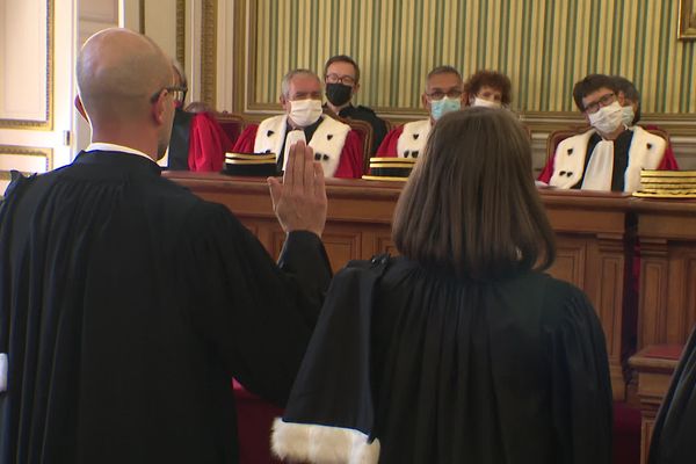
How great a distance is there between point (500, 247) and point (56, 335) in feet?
3.45

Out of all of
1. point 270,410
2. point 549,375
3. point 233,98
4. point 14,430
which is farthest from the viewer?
point 233,98

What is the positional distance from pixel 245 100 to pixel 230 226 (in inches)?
290

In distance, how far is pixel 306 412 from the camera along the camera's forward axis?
2320 mm

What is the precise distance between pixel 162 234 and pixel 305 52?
7267 millimetres

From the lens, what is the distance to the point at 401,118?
930cm

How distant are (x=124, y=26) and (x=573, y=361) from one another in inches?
295

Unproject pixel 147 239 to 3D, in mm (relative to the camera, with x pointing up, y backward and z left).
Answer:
(-17, -2504, 450)

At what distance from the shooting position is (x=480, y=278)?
219cm

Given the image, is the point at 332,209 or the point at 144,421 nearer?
the point at 144,421

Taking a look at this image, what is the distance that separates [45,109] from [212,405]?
711cm

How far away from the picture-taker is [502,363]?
2.18m

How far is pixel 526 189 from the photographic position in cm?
222

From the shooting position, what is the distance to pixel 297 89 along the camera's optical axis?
790cm

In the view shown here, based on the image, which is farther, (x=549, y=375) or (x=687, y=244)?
(x=687, y=244)

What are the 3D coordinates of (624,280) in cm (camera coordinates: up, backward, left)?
(-16, -377, -94)

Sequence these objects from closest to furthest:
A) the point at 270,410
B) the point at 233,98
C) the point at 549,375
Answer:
the point at 549,375
the point at 270,410
the point at 233,98

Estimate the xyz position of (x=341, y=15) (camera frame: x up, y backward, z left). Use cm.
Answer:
(184, -948, 5)

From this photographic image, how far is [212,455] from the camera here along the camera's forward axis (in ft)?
8.54

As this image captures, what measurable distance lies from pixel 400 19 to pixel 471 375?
7.39 m

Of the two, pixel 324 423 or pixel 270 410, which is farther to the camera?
pixel 270 410

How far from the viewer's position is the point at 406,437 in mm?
2240

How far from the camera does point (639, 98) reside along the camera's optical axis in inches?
309
